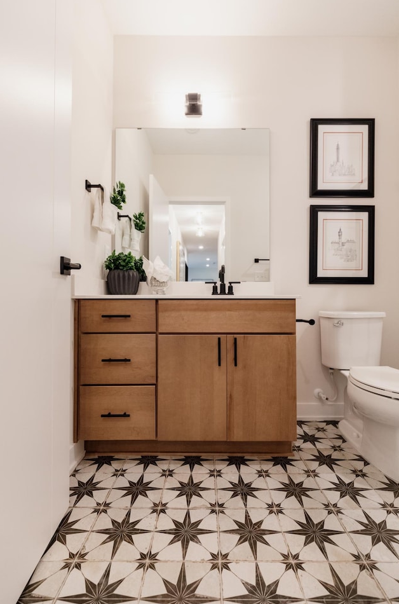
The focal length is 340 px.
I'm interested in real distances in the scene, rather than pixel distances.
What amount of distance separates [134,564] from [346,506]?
84 cm

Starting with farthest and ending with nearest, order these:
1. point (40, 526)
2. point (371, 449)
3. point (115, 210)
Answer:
point (115, 210), point (371, 449), point (40, 526)

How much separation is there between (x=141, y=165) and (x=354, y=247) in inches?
61.7

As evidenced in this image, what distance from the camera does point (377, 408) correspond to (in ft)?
4.95

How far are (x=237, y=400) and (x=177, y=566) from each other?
81cm

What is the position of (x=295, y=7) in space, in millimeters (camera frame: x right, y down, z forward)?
(593, -1822, 2115)

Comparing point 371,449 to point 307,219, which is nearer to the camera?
point 371,449

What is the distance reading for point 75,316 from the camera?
1.74 meters

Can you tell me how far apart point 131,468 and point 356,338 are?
1.50 m

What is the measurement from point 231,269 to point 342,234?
0.81m

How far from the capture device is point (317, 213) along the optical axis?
235cm

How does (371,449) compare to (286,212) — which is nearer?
(371,449)

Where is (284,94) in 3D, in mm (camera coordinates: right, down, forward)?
(585, -1430, 2355)

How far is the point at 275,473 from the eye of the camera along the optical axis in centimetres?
163

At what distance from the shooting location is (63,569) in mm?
1050

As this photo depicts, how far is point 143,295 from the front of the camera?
5.74ft

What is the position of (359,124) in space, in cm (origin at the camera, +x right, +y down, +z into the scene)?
(110, -122, 234)

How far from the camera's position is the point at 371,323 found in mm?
2123

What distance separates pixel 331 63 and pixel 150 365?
2.35m

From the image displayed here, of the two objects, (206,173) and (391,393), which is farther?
(206,173)

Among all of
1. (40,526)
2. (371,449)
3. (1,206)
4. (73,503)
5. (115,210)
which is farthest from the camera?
(115,210)

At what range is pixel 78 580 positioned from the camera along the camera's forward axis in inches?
39.7

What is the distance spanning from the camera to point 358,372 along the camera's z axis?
1.73m
